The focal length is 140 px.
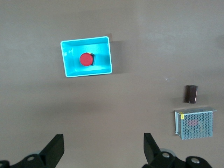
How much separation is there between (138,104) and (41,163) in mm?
428

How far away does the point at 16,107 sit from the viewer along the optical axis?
0.51 m

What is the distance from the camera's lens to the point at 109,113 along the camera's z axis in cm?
50.9

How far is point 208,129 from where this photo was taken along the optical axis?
47.3cm

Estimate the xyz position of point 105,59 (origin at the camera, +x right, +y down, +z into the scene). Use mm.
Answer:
(-26, -88, 471)

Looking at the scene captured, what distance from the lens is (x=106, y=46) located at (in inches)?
18.13

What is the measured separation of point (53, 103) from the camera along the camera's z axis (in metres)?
0.51

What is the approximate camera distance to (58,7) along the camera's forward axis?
0.44 metres

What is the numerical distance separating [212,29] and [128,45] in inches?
11.13

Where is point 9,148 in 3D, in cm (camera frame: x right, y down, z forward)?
(-42.1, 25.9, 55.0)

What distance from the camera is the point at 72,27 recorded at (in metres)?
0.45

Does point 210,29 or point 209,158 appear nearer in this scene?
point 210,29

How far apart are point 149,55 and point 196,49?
0.16 meters

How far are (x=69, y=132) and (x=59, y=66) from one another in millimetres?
257

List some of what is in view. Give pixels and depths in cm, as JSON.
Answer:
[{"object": "red button", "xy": [86, 59], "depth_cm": 39.4}]

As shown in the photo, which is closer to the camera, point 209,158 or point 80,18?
point 80,18

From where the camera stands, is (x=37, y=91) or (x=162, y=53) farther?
(x=37, y=91)

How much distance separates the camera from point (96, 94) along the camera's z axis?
0.50m
